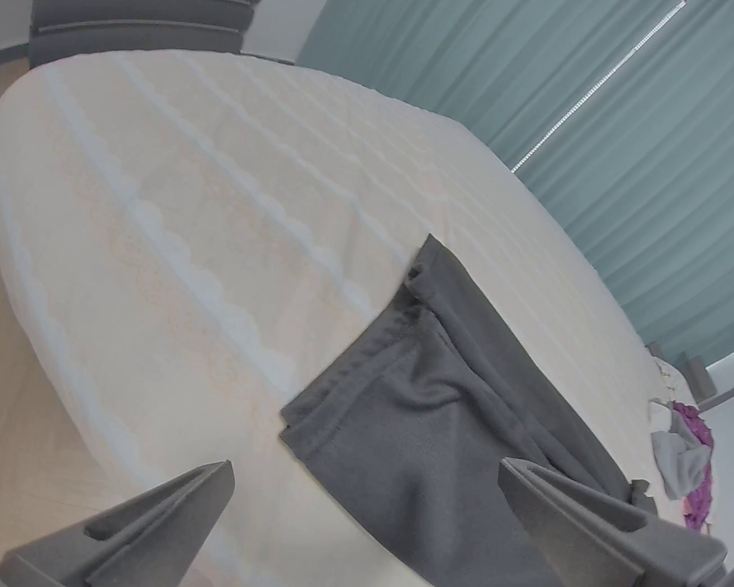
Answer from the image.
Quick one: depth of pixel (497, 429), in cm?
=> 17.2 centimetres
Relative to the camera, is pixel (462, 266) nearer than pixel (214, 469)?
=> no
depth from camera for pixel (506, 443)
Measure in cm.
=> 17.1 centimetres
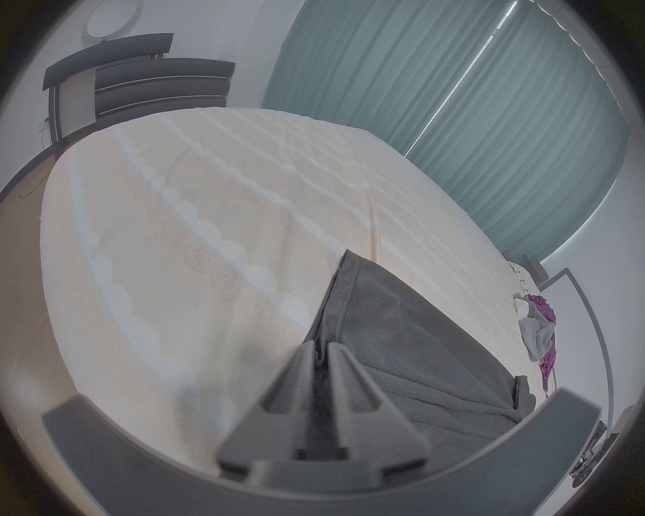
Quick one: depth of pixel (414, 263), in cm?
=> 21.6 centimetres
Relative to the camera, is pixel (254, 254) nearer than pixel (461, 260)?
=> yes
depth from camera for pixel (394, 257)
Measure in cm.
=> 20.1 centimetres
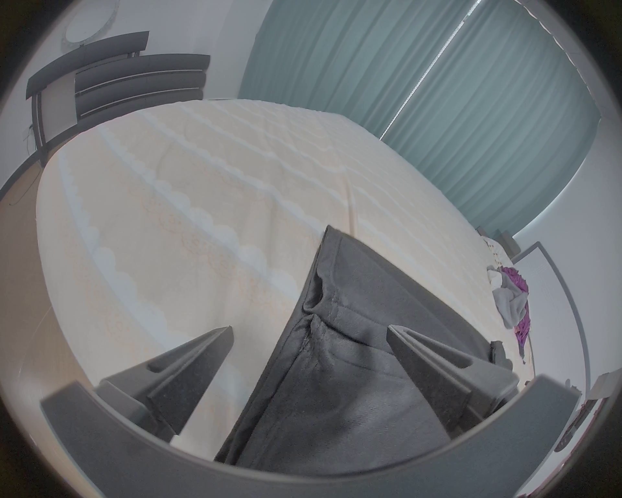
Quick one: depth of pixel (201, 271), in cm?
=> 10.2 centimetres
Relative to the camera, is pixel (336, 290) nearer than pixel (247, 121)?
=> yes
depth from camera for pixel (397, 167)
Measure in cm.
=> 60.9 centimetres
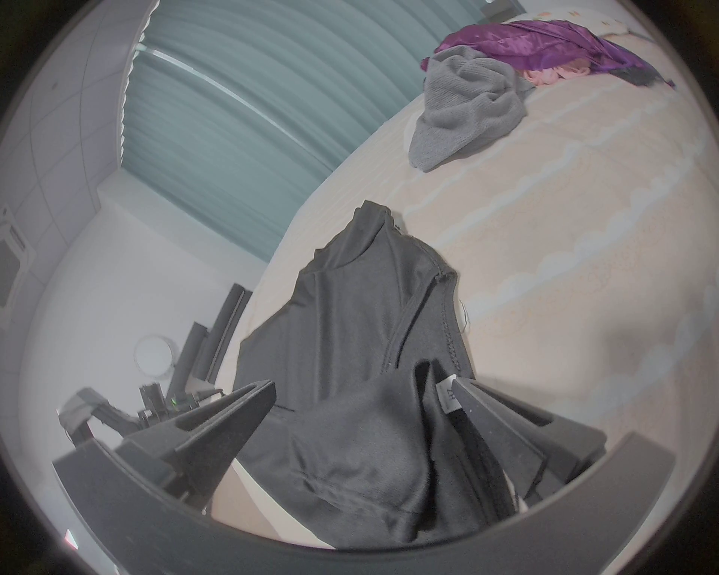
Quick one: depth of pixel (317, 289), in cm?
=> 28.8 centimetres
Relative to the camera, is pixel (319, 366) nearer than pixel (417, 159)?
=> yes
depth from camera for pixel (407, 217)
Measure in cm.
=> 22.9 centimetres
